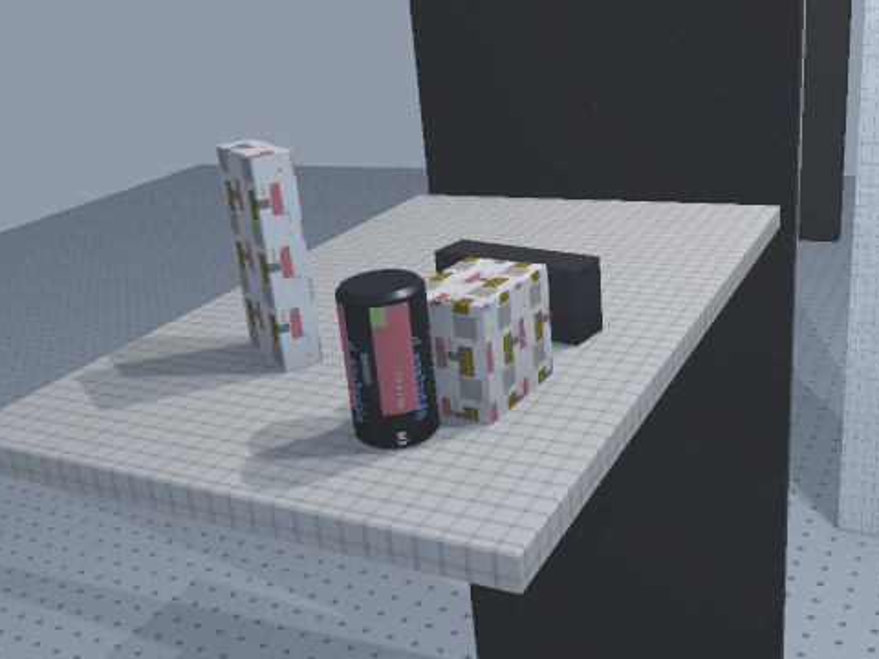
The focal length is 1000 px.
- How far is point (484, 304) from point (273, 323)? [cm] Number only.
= 24.2
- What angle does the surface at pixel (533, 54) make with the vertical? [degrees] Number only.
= 0
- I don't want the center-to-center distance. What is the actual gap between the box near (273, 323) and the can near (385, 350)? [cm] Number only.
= 13.9
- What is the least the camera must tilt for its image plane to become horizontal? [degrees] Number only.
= 69
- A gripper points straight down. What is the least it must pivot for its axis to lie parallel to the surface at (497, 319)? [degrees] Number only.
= 0
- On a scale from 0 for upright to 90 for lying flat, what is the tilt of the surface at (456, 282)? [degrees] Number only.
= 90
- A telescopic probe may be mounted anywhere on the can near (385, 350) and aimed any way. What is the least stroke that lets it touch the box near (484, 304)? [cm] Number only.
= 0.4
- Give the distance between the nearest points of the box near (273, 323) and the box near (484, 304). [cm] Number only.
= 13.4
